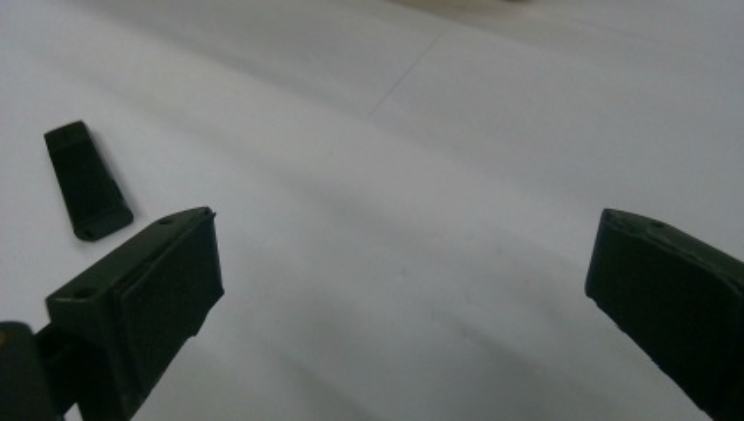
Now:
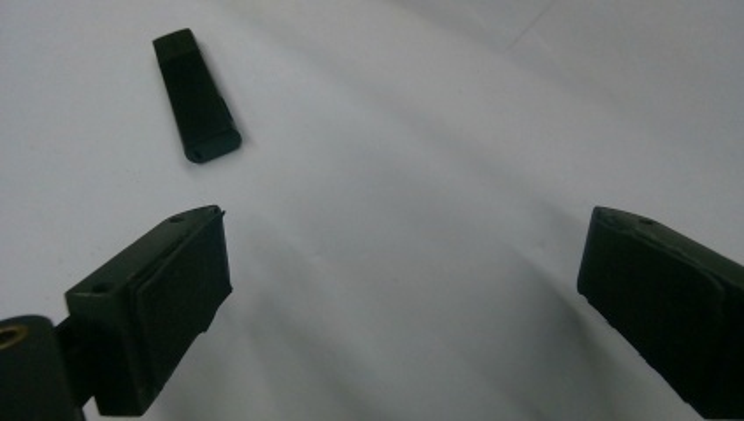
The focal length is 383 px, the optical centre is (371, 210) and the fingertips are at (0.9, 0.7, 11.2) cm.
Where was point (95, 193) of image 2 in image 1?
out of view
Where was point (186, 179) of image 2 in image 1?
[78, 257]
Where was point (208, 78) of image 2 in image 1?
[99, 163]
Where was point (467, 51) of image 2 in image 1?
[336, 119]
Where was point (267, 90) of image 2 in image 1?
[159, 168]
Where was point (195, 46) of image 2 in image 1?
[87, 135]
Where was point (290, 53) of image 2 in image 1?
[180, 134]
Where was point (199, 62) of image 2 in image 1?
[90, 149]
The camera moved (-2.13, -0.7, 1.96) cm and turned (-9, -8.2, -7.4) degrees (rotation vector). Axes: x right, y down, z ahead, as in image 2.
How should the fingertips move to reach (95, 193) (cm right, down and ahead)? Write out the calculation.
Same point in image 1: out of view, so can't triangulate
Estimated depth ≈ 12.5 cm
Right of the camera = (x − centre x) × depth / focal length = (95 − 371) × 12.5 / 383 = -9.0 cm
Down from the camera = (y − centre y) × depth / focal length = (193 − 210) × 12.5 / 383 = -0.6 cm
Offset = (right, down, depth) − fingertips = (-9.0, -0.6, 12.5) − (0.9, 0.7, 11.2) = (-9.9, -1.3, 1.3) cm
Between the fingers? no
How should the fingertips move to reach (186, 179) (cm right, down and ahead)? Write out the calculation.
Same point in image 1: (78, 257)
Lens distortion: small, but the parallax is too slight for a reliable depth
Estimated depth ≈ 12.5 cm
Right of the camera = (x − centre x) × depth / focal length = (186 − 371) × 12.5 / 383 = -6.0 cm
Down from the camera = (y − centre y) × depth / focal length = (179 − 210) × 12.5 / 383 = -1.0 cm
Offset = (right, down, depth) − fingertips = (-6.0, -1.0, 12.5) − (0.9, 0.7, 11.2) = (-6.9, -1.7, 1.3) cm
Between the fingers? no
